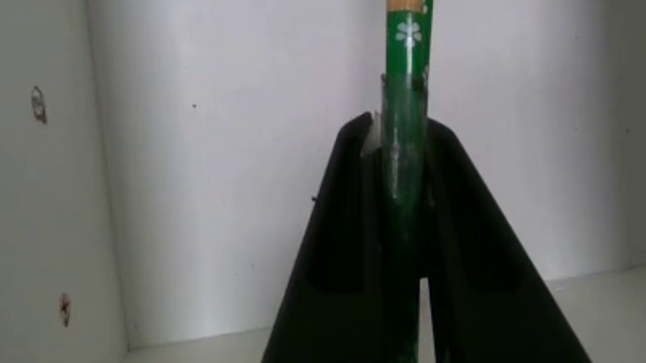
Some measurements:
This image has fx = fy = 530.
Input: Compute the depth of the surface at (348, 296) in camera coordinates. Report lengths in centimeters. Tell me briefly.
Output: About 7.8 cm.
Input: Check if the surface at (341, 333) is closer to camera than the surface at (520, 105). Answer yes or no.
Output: yes
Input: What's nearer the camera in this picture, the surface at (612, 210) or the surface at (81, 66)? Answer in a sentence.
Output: That's the surface at (81, 66).
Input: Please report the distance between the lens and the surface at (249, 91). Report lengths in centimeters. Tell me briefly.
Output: Roughly 22.3 cm from the viewpoint.
